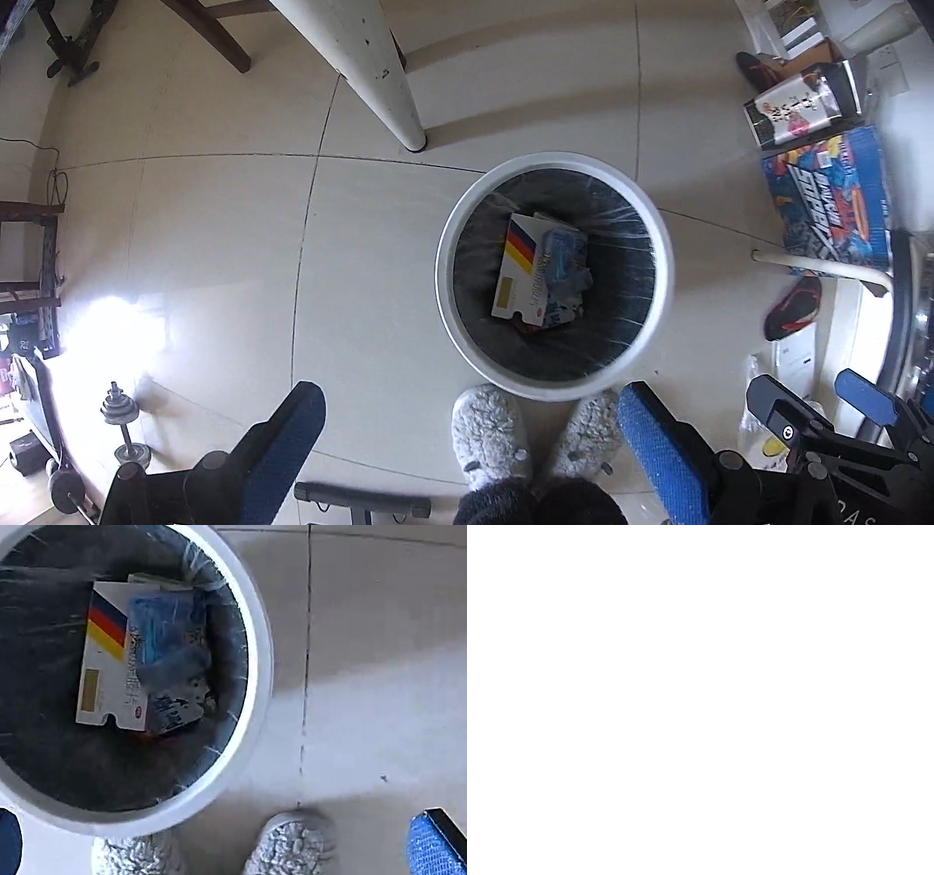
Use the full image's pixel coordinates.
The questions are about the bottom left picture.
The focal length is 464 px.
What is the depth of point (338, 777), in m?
0.559
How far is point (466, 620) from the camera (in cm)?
52.6
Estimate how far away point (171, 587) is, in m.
0.433
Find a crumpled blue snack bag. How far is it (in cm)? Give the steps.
Position in the image: (169, 636)
Edge pixels: (163, 591), (176, 684)
Size in pixels = √((176 − 163)² + (684 − 591)²) = 94 px
Actual size ≈ 9.0 cm
Depth = focal length × actual size / size in pixels = 464 × 9.0 / 94 = 44.4 cm
